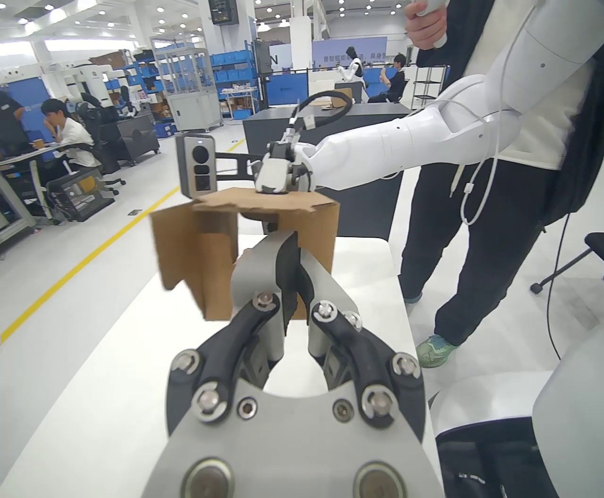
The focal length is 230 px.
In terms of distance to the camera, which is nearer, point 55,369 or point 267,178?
point 267,178

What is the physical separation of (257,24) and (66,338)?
25.259 feet

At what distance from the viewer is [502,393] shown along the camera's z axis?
1.902 ft

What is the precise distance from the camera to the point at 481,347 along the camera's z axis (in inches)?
39.75

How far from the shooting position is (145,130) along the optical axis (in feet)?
11.928

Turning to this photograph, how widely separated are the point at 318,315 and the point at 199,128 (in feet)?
19.763

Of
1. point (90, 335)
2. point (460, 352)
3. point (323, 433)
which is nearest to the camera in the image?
point (323, 433)

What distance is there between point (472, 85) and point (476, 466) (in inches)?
33.94

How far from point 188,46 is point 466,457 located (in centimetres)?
667.7

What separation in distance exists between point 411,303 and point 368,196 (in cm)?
64.4

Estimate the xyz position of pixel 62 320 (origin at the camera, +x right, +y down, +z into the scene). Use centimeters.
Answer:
(-138.3, 41.3, 125.1)

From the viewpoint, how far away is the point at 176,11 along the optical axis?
4950 mm

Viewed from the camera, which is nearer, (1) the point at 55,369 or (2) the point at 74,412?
(2) the point at 74,412

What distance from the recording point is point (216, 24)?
194.38 inches

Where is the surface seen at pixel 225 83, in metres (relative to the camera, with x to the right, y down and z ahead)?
(-1.720, -4.175, 5.431)

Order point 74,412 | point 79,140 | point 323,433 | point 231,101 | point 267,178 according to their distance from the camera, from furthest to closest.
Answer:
point 231,101, point 79,140, point 74,412, point 267,178, point 323,433

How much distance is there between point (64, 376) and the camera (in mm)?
997

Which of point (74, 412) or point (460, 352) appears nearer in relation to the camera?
point (74, 412)

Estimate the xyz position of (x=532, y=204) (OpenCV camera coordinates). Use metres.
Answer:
(0.563, -0.110, 0.493)

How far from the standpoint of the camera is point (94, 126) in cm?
249.9

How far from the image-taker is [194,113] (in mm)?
4791

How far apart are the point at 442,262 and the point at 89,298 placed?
2.308m

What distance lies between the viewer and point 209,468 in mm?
46
